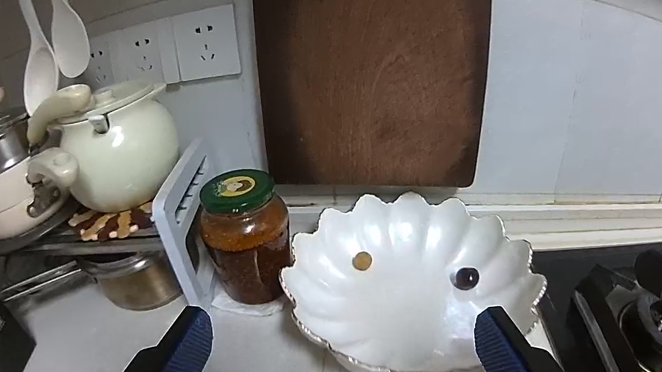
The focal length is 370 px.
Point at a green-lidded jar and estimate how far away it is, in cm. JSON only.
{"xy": [245, 222], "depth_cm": 37.7}
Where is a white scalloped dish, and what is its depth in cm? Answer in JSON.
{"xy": [369, 283], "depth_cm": 45.7}
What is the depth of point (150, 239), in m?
0.349
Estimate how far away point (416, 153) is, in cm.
45.3
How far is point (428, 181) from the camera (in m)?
0.469
